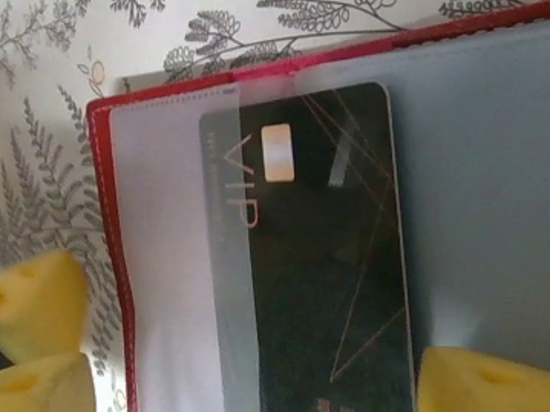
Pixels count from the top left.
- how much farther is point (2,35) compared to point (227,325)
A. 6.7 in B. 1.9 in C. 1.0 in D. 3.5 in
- D
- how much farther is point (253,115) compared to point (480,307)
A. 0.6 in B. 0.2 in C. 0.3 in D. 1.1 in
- D
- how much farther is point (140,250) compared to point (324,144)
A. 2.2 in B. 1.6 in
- A
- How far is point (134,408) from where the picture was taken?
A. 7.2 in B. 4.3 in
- A
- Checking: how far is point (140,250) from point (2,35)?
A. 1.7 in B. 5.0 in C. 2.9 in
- B
